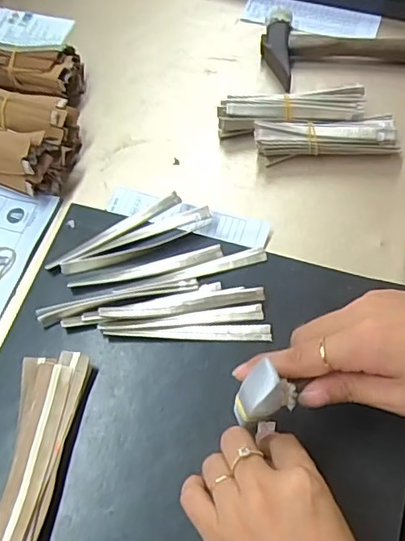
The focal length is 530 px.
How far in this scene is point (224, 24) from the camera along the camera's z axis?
0.591m

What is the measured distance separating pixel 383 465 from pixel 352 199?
0.756ft

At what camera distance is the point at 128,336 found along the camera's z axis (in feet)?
1.290

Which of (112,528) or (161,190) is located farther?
(161,190)

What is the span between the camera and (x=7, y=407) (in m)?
0.377

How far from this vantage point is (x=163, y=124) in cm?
52.5

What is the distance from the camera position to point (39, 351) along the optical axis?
0.391 metres

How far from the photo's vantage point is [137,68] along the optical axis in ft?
1.825

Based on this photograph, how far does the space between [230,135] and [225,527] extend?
349mm

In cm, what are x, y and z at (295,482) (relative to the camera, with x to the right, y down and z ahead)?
(4.8, 10.9, 26.8)

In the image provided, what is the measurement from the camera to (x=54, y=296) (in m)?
0.412

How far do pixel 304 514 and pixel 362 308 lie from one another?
114 mm

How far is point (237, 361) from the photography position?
1.251ft

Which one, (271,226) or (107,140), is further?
(107,140)

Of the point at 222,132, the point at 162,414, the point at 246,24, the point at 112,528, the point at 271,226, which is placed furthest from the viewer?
the point at 246,24

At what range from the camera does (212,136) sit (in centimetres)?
52.1

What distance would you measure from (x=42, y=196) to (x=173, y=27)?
0.242 meters

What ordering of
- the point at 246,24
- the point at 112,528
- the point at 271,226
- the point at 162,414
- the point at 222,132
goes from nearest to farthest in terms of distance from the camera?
the point at 112,528
the point at 162,414
the point at 271,226
the point at 222,132
the point at 246,24

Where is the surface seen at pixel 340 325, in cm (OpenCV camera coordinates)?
(7.8, 3.1, 30.0)

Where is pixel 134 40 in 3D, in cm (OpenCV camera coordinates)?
(-7.1, -23.9, 57.4)

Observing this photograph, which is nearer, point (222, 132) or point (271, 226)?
point (271, 226)

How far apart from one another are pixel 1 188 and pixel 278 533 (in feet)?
1.257

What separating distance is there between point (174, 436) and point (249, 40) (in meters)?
0.411
